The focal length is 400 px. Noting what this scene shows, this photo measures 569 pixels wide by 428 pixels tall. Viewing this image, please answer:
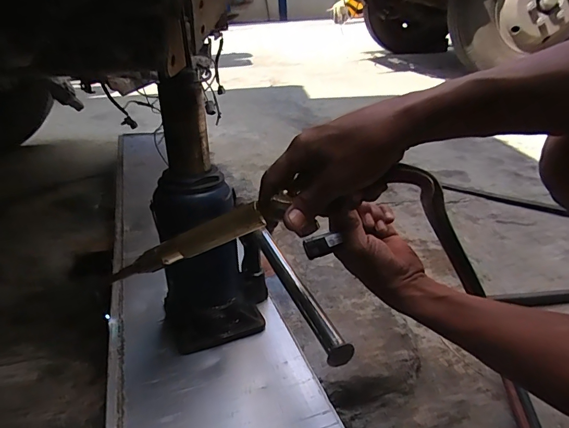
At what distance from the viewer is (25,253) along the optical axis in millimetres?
886

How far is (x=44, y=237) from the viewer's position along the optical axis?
0.951 metres

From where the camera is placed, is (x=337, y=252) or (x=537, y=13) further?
(x=537, y=13)

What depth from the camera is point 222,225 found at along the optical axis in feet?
1.359

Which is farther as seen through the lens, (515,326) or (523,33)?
(523,33)

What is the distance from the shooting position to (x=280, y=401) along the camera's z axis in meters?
0.423

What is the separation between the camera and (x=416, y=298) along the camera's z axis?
413mm

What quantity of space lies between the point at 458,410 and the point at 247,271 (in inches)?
13.47

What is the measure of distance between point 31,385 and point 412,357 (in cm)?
54.7

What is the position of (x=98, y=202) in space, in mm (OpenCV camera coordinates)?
(-517, -31, 1121)

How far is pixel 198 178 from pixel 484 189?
3.404 ft

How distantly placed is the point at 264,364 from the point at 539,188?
1074 millimetres

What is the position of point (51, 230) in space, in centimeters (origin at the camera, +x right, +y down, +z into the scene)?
(-56.4, 4.0, 98.0)

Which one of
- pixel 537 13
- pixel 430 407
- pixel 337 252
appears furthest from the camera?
pixel 537 13

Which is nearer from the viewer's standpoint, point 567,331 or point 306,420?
point 567,331

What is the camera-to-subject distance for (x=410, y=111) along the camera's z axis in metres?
0.325

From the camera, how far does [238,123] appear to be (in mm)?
1898

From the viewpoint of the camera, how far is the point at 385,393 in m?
0.557

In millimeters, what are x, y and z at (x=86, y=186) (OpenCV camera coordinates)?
(-621, -87, 1265)

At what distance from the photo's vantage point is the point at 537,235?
0.937m

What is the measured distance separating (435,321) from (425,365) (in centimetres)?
25.4

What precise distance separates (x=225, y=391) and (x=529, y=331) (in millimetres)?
299

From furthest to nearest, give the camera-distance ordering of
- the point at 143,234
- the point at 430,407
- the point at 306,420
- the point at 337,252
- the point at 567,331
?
the point at 143,234
the point at 430,407
the point at 337,252
the point at 306,420
the point at 567,331
